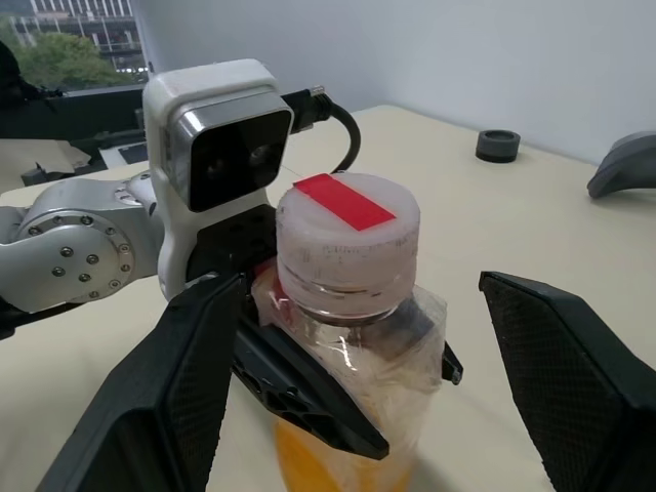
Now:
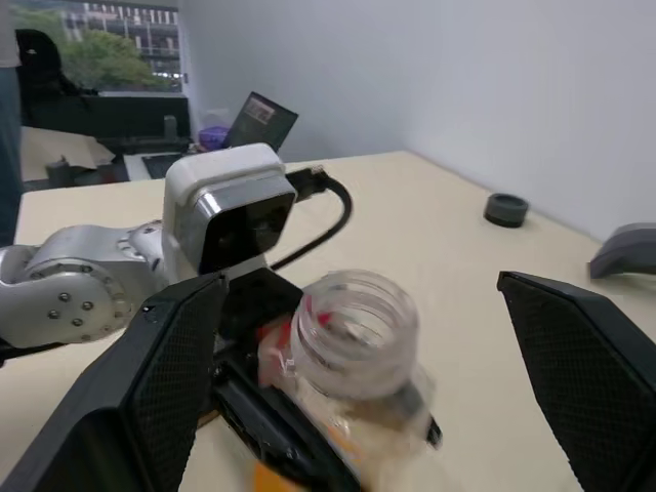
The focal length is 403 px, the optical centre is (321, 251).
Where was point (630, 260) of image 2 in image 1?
[630, 173]
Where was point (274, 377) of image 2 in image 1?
moved
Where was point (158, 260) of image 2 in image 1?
[154, 204]
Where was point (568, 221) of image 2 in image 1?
[560, 150]
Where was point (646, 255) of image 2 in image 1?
[645, 165]
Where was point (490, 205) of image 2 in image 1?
[481, 142]
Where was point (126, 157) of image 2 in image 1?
[102, 151]
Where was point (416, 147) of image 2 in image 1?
[397, 101]
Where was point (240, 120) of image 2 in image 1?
hidden
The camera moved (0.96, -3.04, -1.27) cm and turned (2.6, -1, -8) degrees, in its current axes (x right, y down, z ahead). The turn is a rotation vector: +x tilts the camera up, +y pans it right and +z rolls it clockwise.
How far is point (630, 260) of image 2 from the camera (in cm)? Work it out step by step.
In image 1: (630, 173)
Lens distortion: too large to triangulate
Depth by eye ≈ 48.8 cm
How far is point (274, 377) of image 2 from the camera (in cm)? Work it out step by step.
In image 1: it moved, so can't triangulate
Depth by eye ≈ 13.9 cm
